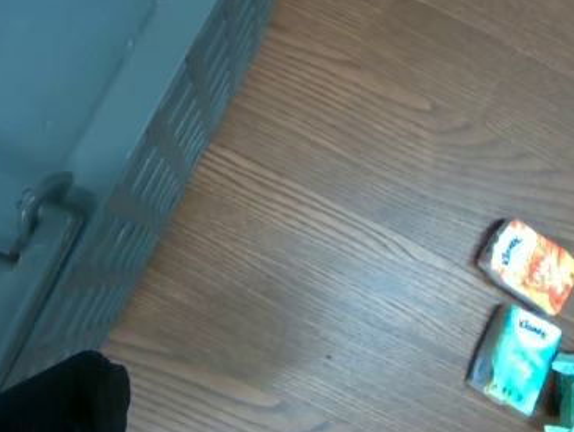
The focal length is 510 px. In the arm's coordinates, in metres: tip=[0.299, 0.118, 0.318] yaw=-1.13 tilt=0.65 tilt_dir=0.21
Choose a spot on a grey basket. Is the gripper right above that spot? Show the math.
Grey basket: at (58, 32)
Spot straight below the gripper: (290, 316)
Gap right in the picture ≈ -0.189 m
Gap up in the picture ≈ 0.215 m
Picture right, in the arm's axes = (cos(yaw), sin(yaw)) = (cos(-1.13), sin(-1.13)) = (0.427, -0.904)
Picture up, in the arm's axes = (-sin(yaw), cos(yaw)) = (0.904, 0.427)
Move = gap right × picture right + gap up × picture up = -0.189 × (0.427, -0.904) + 0.215 × (0.904, 0.427) = (0.114, 0.263) m
Goal = tip + move = (0.299, 0.118) + (0.114, 0.263) = (0.413, 0.381) m
Distance to move = √(0.114² + 0.263²) = 0.287 m
Lined up (within 0.02 m)? 0.287 ≥ 0.02, so no
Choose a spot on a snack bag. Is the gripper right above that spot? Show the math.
Snack bag: at (534, 267)
Spot straight below the gripper: (290, 316)
Gap right in the picture ≈ 0.197 m
Gap up in the picture ≈ 0.042 m
Picture right, in the arm's axes = (cos(yaw), sin(yaw)) = (cos(-1.13), sin(-1.13)) = (0.427, -0.904)
Picture up, in the arm's axes = (-sin(yaw), cos(yaw)) = (0.904, 0.427)
Move = gap right × picture right + gap up × picture up = 0.197 × (0.427, -0.904) + 0.042 × (0.904, 0.427) = (0.122, -0.160) m
Goal = tip + move = (0.299, 0.118) + (0.122, -0.160) = (0.421, -0.042) m
Distance to move = √(0.122² + (-0.160)²) = 0.201 m
Lined up (within 0.02 m)? 0.201 ≥ 0.02, so no
